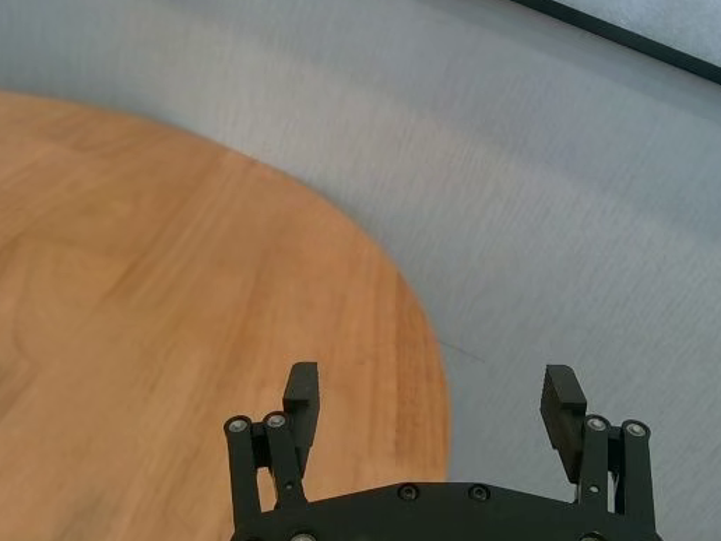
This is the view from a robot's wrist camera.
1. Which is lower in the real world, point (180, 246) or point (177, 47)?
point (180, 246)
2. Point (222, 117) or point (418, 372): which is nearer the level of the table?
point (418, 372)
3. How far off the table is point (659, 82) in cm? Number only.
21.9
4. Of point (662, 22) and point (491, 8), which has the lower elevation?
point (491, 8)
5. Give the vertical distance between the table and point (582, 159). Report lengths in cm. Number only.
13.3
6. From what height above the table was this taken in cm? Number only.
25.2
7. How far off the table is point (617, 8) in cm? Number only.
25.9
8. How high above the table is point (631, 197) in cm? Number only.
11.8
